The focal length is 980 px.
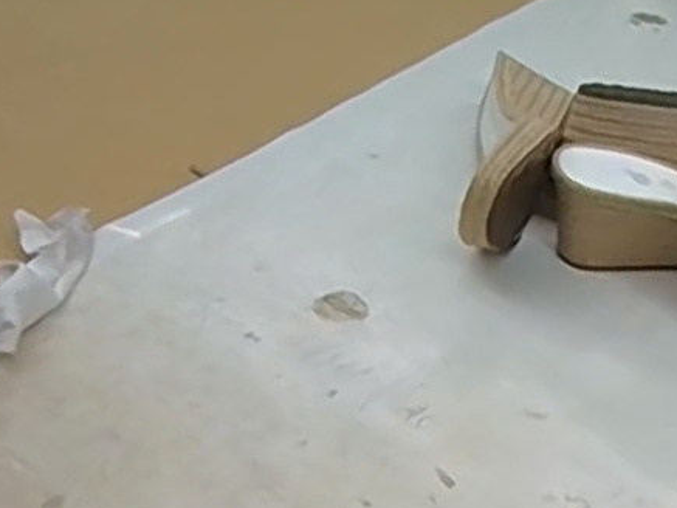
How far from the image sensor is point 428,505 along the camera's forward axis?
1.594ft

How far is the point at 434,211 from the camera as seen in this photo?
26.54 inches

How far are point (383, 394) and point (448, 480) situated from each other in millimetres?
66

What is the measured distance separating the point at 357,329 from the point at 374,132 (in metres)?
0.221

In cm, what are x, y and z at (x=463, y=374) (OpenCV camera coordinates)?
(7.1, 6.7, 55.6)

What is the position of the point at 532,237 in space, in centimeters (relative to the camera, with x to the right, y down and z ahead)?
(12.8, -1.1, 64.7)

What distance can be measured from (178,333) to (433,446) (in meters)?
0.164

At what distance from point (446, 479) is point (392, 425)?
0.143ft

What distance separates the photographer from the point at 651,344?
1.896 feet

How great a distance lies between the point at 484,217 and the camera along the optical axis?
0.563 meters

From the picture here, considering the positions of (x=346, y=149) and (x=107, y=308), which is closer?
(x=107, y=308)

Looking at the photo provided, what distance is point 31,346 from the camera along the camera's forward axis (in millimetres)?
564

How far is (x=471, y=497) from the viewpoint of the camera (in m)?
0.491

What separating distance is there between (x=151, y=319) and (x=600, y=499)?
0.272m

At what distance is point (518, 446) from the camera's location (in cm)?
51.6

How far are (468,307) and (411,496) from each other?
0.145m

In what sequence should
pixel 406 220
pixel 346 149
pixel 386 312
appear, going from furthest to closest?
pixel 346 149, pixel 406 220, pixel 386 312

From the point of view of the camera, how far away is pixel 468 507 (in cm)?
48.6

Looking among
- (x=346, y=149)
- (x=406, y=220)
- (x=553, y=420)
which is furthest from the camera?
(x=346, y=149)

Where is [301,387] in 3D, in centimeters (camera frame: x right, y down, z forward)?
(-2.0, 7.3, 54.4)

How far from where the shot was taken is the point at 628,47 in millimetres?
876

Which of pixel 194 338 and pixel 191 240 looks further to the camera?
pixel 191 240

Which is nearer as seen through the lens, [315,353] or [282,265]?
[315,353]
